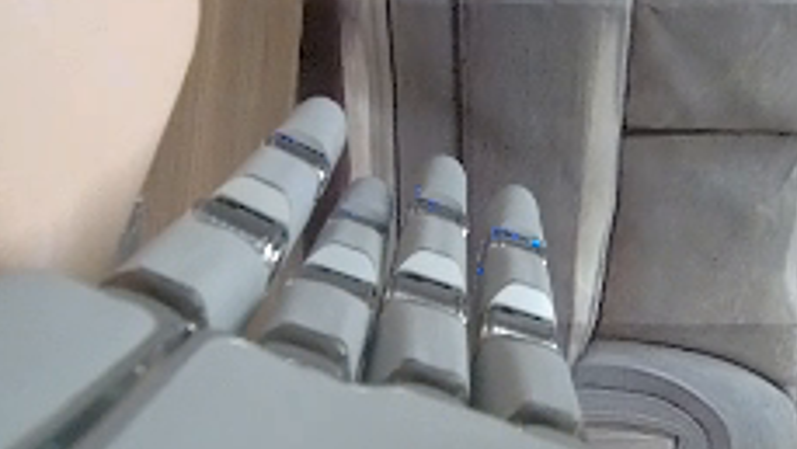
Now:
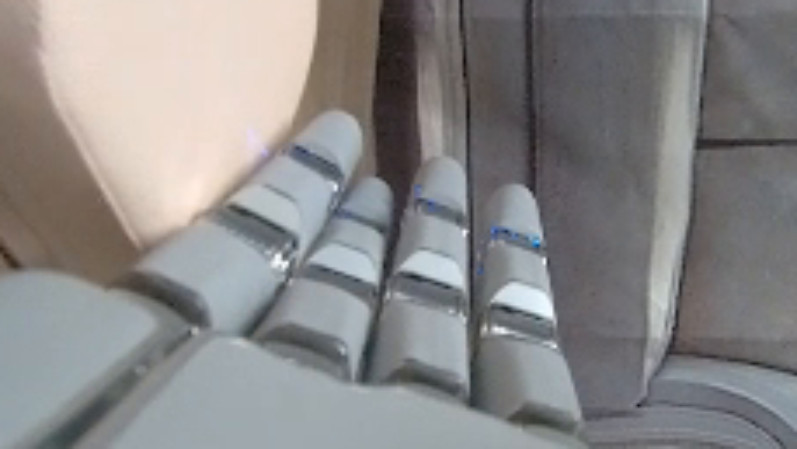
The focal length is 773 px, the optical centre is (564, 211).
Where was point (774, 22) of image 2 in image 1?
[696, 14]
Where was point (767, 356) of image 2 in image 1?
[689, 340]
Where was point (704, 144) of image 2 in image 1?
[630, 132]
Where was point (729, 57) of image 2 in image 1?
[653, 47]
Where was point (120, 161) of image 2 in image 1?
out of view
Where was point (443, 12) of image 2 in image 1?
out of view
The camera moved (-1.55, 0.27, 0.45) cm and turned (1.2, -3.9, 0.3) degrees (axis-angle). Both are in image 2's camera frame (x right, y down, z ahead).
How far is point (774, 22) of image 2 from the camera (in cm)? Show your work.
Match in image 1: (696, 14)
Lens distortion: small, but non-square pixels can throw off triangulation
Estimated depth ≈ 53.3 cm
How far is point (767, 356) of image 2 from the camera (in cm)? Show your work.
Match in image 1: (689, 340)
Lens distortion: small, but non-square pixels can throw off triangulation
Estimated depth ≈ 58.3 cm
